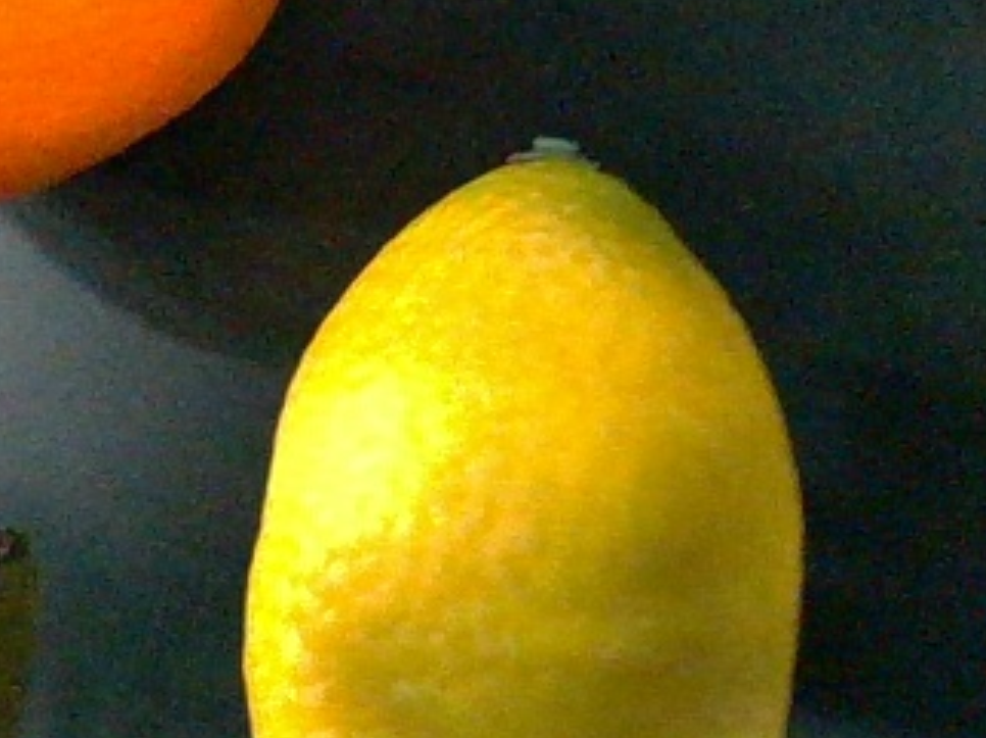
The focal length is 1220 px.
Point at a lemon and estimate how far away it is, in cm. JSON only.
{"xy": [528, 558], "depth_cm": 9.9}
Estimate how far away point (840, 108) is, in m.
0.153
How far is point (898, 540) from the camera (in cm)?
13.7
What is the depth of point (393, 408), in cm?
10.5
